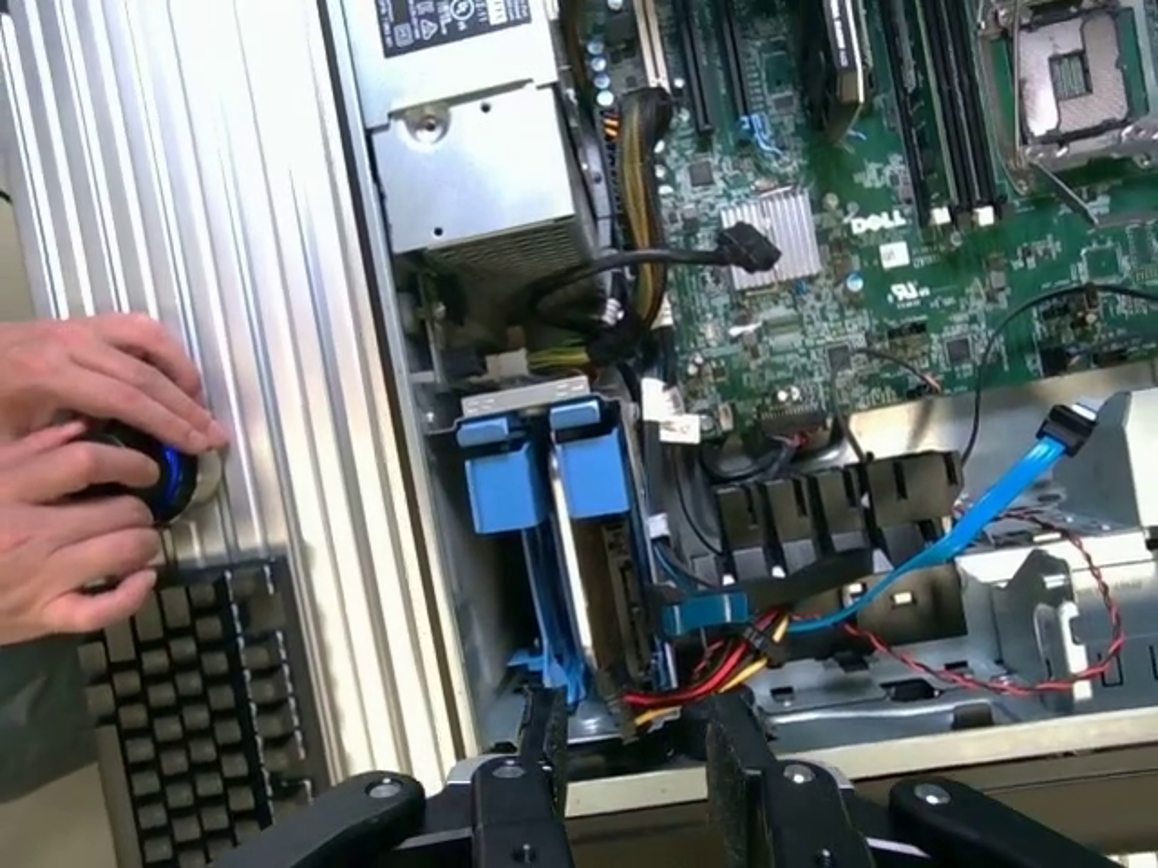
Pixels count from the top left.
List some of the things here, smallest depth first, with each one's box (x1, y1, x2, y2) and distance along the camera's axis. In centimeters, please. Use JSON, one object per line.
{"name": "red wire", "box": [624, 642, 747, 709], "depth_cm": 20.2}
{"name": "red wire", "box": [843, 515, 1125, 696], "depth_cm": 21.7}
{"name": "black power connector cable", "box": [514, 222, 782, 318], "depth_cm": 29.9}
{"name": "silver heat sink", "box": [720, 190, 823, 291], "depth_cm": 35.9}
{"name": "green motherboard", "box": [657, 0, 1158, 430], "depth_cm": 36.3}
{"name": "black keyboard", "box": [80, 561, 326, 868], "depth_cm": 39.6}

